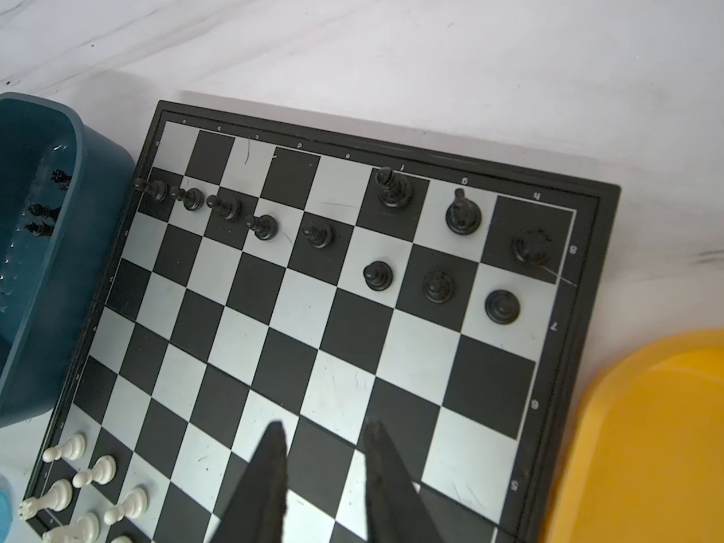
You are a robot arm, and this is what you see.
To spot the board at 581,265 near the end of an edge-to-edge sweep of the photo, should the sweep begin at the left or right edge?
left
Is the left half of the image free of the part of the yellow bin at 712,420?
yes
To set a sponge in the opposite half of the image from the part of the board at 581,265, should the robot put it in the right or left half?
left
